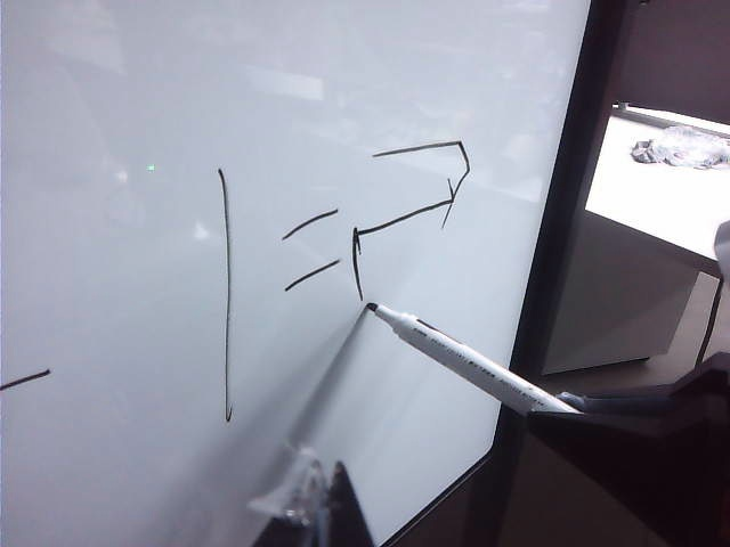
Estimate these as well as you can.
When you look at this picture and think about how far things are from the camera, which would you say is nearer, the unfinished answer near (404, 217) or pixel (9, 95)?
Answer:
Pixel (9, 95) sits closer.
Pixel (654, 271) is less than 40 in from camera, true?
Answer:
no
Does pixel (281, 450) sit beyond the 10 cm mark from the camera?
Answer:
yes
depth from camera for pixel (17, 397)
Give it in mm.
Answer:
About 181 mm.
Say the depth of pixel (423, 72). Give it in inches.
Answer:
9.9 in or so.
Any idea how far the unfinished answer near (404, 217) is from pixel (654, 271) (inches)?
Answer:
My estimate is 56.0 in.
